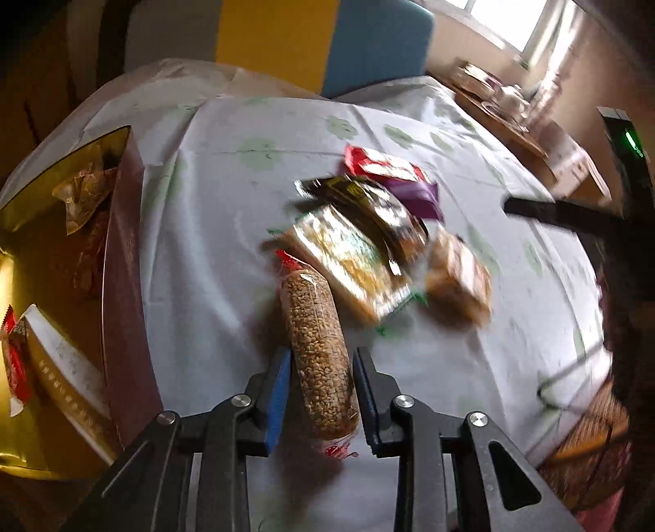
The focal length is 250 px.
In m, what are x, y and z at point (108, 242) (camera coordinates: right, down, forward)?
(-0.110, -0.023, 0.094)

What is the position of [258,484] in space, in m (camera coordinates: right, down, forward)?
(-0.035, 0.109, 0.103)

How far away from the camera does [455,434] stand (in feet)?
0.205

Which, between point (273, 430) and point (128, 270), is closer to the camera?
point (273, 430)

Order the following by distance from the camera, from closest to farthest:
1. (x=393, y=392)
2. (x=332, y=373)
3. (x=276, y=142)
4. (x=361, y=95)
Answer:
(x=393, y=392) < (x=332, y=373) < (x=276, y=142) < (x=361, y=95)

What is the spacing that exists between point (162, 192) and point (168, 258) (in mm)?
76

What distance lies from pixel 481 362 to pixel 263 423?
0.181m

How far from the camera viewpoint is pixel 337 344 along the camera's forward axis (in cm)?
11.4

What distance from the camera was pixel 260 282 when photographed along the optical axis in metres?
0.164

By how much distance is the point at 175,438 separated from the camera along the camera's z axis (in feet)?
0.189

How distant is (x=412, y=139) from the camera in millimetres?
326

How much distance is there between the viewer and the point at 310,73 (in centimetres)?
62.8

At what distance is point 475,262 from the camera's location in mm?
196

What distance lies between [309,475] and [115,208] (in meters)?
0.191

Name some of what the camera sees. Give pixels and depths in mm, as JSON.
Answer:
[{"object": "gold-lined maroon box", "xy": [122, 286], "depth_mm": 106}, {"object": "long puffed-grain bar", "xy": [317, 360], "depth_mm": 108}]

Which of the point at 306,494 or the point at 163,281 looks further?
the point at 163,281

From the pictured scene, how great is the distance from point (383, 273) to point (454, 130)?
2.178 ft

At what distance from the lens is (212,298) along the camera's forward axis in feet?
0.492
